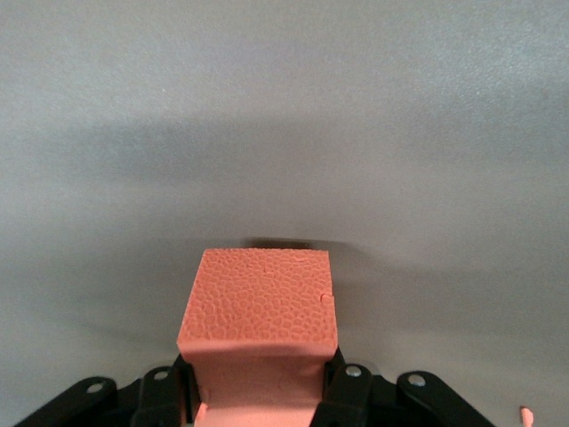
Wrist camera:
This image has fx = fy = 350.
(1) Okay, the spot at pixel (194, 346) versus the spot at pixel (155, 242): which one's closer to the camera?
Solution: The spot at pixel (194, 346) is closer.
(2) What is the true 3D distance from the spot at pixel (155, 242) to the spot at pixel (300, 173)?
Solution: About 9.5 centimetres apart.
(3) camera to the spot at pixel (89, 67) distance pls
Solution: It's roughly 17.4 centimetres from the lens.
